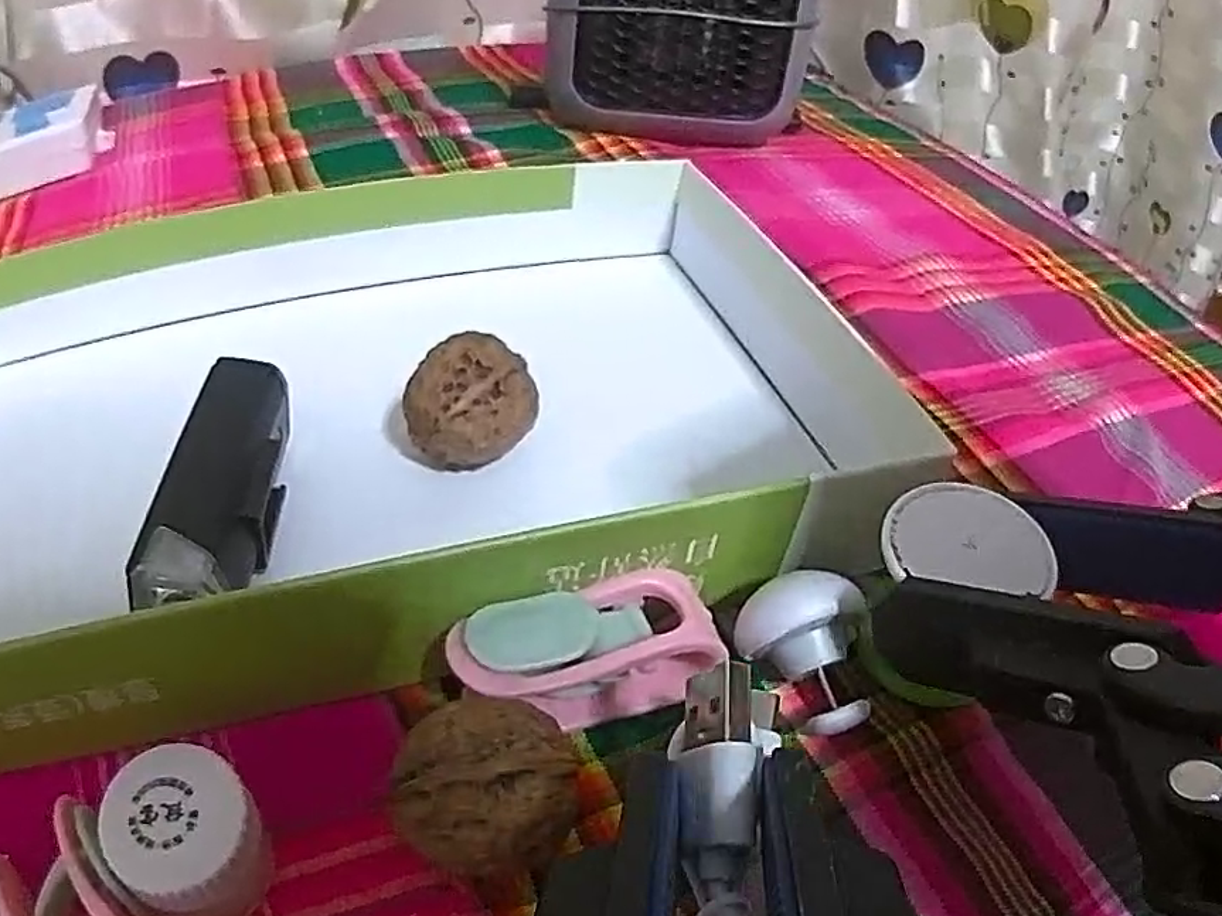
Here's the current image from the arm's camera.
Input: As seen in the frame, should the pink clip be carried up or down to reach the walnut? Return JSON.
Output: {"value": "up"}
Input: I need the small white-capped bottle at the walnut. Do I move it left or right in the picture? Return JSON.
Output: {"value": "right"}
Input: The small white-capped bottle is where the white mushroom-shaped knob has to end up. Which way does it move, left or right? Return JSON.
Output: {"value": "left"}
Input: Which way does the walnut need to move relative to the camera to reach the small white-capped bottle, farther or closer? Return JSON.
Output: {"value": "closer"}
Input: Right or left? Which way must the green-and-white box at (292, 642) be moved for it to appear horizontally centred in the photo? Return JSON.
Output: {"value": "right"}
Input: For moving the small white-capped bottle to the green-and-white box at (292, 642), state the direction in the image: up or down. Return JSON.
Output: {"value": "up"}
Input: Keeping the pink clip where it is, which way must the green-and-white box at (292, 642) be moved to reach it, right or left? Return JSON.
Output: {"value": "right"}
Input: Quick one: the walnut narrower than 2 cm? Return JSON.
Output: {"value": false}
